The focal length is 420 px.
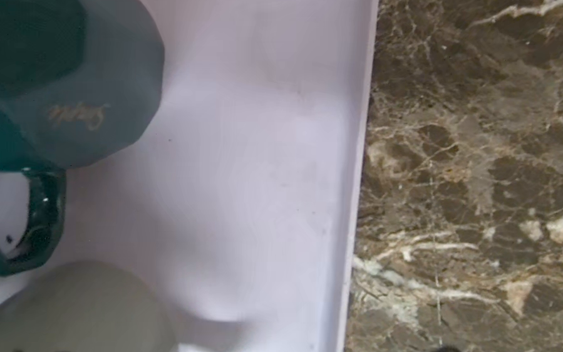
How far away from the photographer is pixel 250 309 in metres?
0.200

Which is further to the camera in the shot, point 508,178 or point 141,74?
point 508,178

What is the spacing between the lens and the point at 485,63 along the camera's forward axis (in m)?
0.198

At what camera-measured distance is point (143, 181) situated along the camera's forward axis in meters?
0.192

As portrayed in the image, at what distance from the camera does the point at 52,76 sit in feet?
0.329

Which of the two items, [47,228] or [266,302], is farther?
[266,302]

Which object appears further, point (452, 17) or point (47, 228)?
point (452, 17)

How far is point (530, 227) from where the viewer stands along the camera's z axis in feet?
0.677

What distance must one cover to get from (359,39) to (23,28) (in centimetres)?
13.8

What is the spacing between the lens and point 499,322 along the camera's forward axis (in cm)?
21.0

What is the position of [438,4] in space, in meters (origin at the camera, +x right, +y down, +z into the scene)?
(0.073, -0.076, 0.195)

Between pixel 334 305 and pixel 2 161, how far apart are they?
0.144 m

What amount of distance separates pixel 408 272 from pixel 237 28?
5.21 inches

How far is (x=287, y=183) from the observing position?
0.640ft

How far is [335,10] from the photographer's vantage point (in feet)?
0.620

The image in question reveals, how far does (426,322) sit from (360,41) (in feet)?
0.411

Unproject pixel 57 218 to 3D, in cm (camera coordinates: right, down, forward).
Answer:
(-9.4, 1.6, 17.3)

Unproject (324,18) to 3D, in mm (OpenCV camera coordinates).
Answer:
(19, -68, 189)

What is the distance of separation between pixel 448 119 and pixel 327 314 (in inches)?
3.99

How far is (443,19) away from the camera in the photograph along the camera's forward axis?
195 mm

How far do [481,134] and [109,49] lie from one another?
0.546 ft
